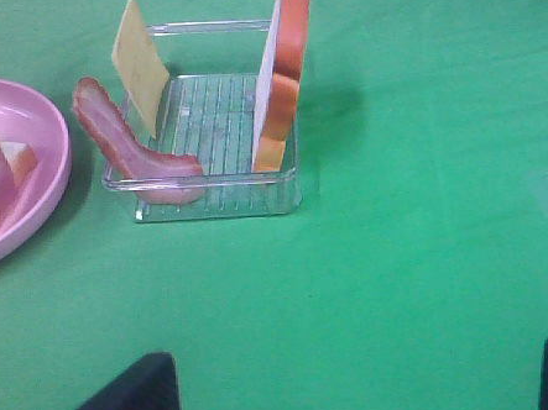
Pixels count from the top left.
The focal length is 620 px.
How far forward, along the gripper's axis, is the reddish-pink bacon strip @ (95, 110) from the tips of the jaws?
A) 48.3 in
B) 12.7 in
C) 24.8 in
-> B
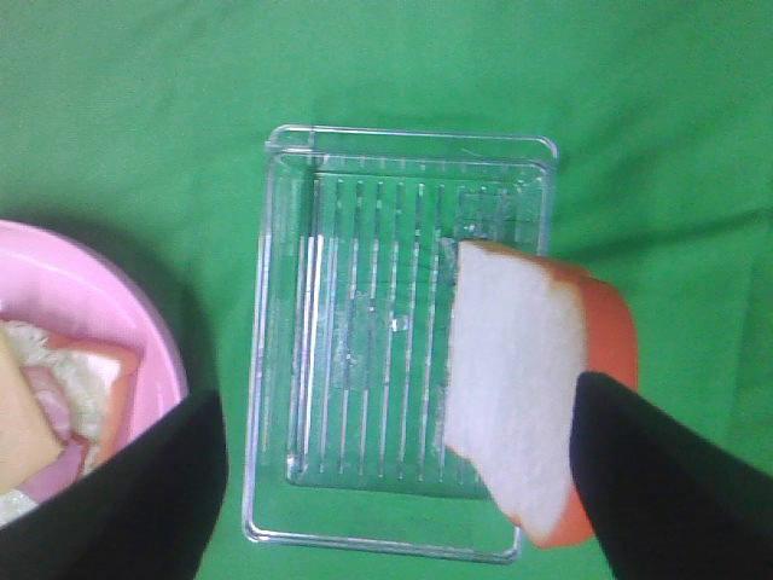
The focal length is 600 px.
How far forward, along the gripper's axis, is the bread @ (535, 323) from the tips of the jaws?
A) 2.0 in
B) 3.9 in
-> B
